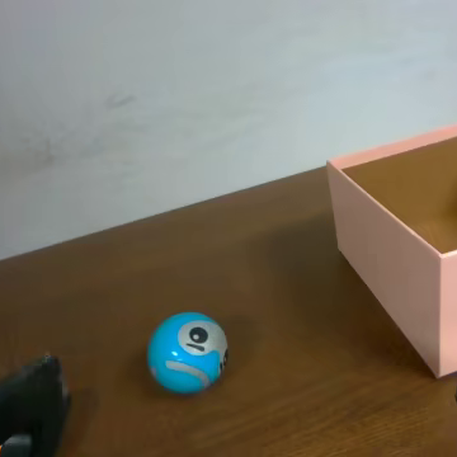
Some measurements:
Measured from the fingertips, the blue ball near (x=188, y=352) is 20.4 cm away.
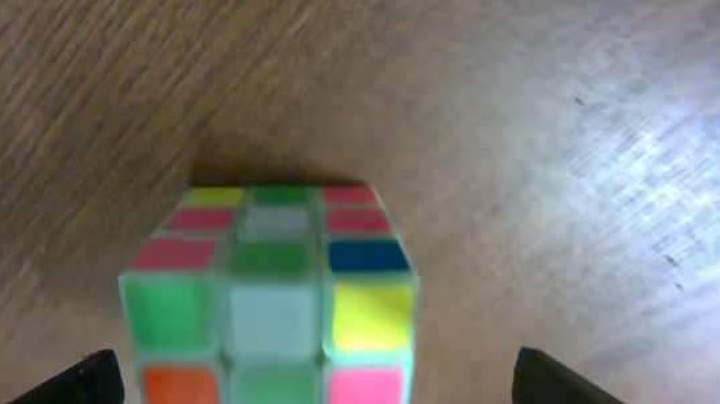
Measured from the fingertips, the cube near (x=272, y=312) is 2.3 cm away.
